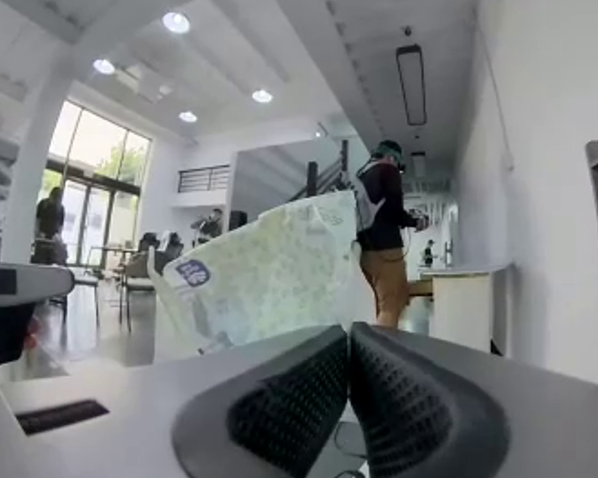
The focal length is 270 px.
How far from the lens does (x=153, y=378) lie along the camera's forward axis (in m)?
0.068

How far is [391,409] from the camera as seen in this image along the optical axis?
8.6 cm

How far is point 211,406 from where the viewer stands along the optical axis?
0.196 ft

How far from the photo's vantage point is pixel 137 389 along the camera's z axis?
0.062 metres

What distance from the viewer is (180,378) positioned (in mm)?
69

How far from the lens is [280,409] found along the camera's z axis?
0.074 meters

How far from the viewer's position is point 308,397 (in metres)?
0.085

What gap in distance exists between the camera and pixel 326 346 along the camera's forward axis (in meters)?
0.094

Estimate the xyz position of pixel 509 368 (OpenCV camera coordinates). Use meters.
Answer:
(0.055, 0.038, 0.060)

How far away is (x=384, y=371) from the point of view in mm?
89
